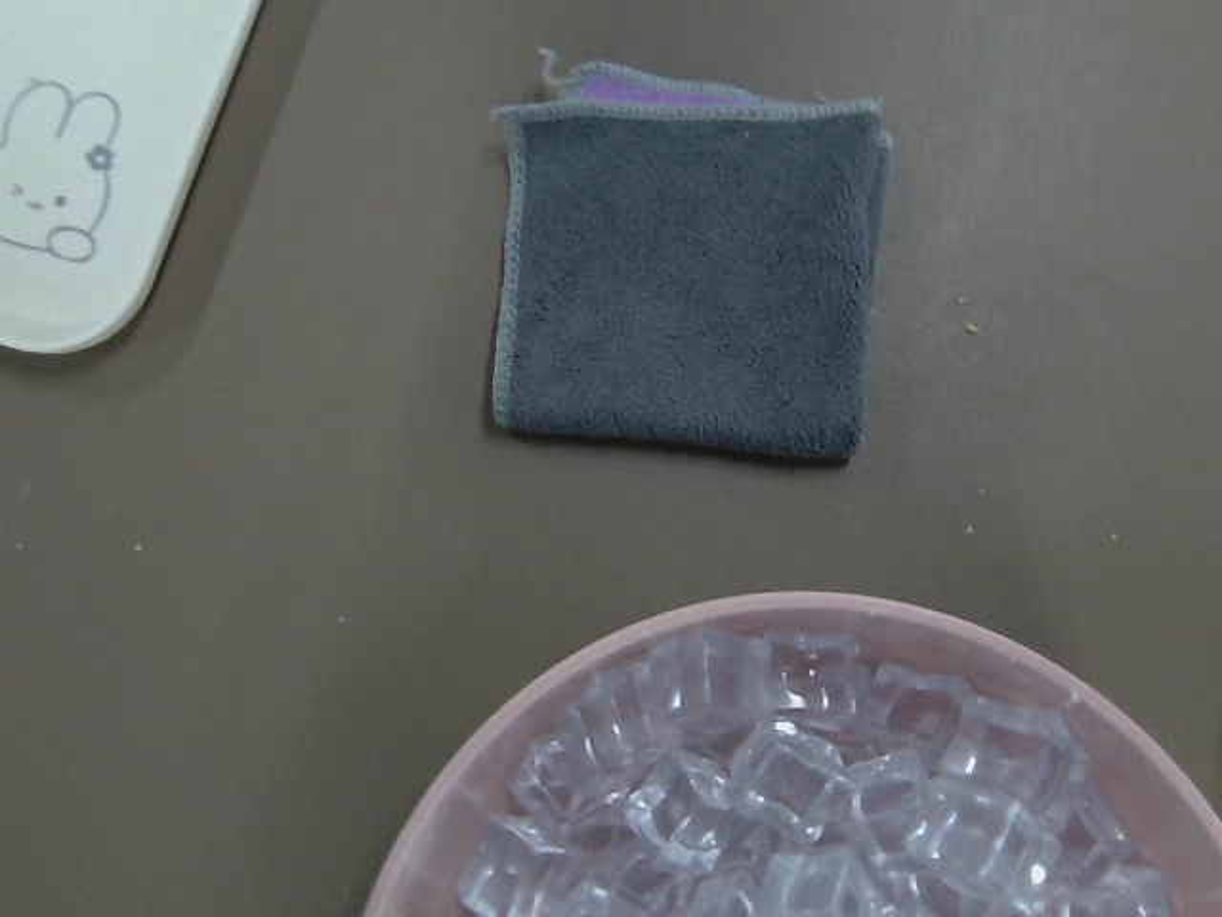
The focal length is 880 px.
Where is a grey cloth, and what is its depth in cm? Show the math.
Location: (690, 247)
Opposite edges: (507, 273), (872, 281)
Size in the image = √((872 − 507)² + (281 − 273)²) = 365 px
True size ≈ 12.2 cm
Depth = focal length × true size / size in the image = 880 × 12.2 / 365 = 29.4 cm
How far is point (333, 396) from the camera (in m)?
0.31
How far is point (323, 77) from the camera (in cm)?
32.3
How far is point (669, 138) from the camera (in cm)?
30.5
